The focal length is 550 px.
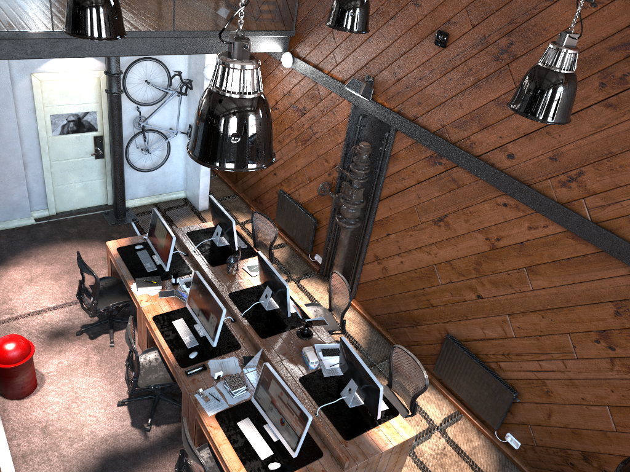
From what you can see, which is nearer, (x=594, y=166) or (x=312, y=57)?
(x=594, y=166)

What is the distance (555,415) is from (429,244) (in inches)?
87.2

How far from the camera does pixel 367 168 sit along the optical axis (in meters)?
6.99

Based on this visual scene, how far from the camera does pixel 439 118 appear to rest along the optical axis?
5.89 meters

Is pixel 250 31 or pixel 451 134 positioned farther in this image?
pixel 250 31

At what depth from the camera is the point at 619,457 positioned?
16.5ft

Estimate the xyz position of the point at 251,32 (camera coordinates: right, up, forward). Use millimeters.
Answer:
(-846, 2708, 7245)

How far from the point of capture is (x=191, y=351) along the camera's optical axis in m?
5.65

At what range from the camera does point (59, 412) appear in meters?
5.66

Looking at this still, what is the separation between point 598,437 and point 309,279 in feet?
14.1

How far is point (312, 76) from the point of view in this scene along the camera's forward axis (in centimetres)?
746

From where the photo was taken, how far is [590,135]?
4621 millimetres

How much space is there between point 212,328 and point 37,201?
4455 millimetres

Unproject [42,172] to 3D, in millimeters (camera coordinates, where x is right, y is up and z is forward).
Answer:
(-4077, 953, 8170)

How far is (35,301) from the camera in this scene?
273 inches

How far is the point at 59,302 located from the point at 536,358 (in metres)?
5.73

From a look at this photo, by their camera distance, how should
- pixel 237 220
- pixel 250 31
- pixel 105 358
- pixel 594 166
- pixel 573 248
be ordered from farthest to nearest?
pixel 237 220, pixel 250 31, pixel 105 358, pixel 573 248, pixel 594 166

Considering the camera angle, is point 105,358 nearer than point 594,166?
No

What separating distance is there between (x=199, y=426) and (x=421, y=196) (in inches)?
137

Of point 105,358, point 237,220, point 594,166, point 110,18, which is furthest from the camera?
point 237,220

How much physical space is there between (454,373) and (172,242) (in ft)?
12.0

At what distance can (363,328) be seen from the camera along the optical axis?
748 centimetres

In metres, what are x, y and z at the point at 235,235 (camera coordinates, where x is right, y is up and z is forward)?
(-1.01, 0.01, 6.98)
